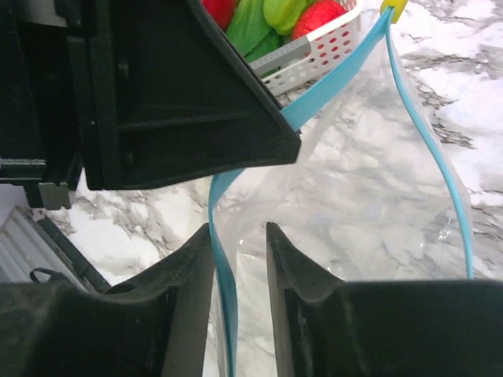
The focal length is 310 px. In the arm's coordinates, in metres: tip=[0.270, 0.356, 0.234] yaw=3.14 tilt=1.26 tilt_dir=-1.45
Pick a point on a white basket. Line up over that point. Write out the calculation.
White basket: pixel (332, 41)
Where the gripper would land: (324, 272)
Gap right in the image ≈ 0.047 m
Gap up in the image ≈ 0.248 m
Image right, in the arm's axes = (cos(yaw), sin(yaw)) = (cos(3.14), sin(3.14)) = (-1.000, 0.002)
Image up, in the arm's axes = (-sin(yaw), cos(yaw)) = (-0.002, -1.000)
Move = gap right × image right + gap up × image up = 0.047 × (-1.000, 0.002) + 0.248 × (-0.002, -1.000) = (-0.047, -0.248) m
Goal = tip + move = (0.270, 0.356) + (-0.047, -0.248) = (0.223, 0.108) m
Length of the move = √((-0.047)² + (-0.248)²) = 0.252 m
Lined up before moving (within 0.02 m)? 0.252 ≥ 0.02, so no
